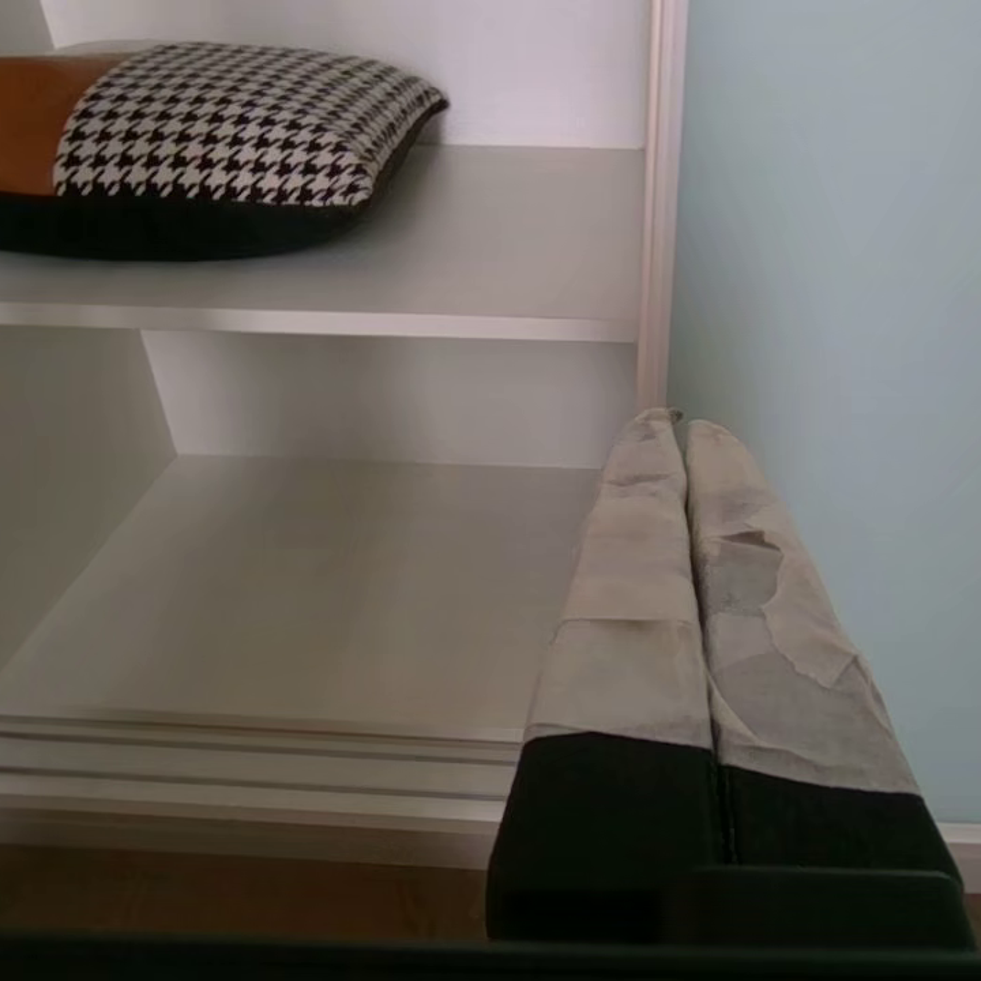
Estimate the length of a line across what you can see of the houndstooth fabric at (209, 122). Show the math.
True size ≈ 26.3 cm
Edge pixels: (70, 116), (409, 131)
Apparent size = sqrt((409 - 70)^2 + (131 - 116)^2) = 339 px
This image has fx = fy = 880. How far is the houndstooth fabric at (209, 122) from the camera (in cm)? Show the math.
Distance from the camera = focal length * true size / apparent size = 880 * 26.3 / 339 = 68.3 cm
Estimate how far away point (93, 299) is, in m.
0.599
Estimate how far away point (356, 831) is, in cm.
81.8
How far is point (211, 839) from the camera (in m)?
0.836
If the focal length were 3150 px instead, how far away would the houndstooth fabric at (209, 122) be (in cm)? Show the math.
Distance from the camera = focal length * true size / apparent size = 3150 * 26.3 / 339 = 244.4 cm
